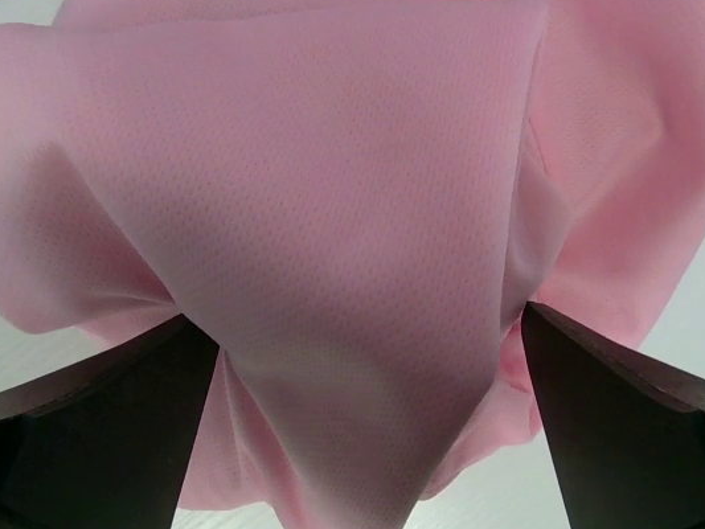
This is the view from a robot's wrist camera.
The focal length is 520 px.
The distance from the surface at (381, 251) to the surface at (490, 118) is 3.7 centimetres.
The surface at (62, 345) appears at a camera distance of 21.4 centimetres.
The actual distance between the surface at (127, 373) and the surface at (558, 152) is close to 14.6 centimetres.
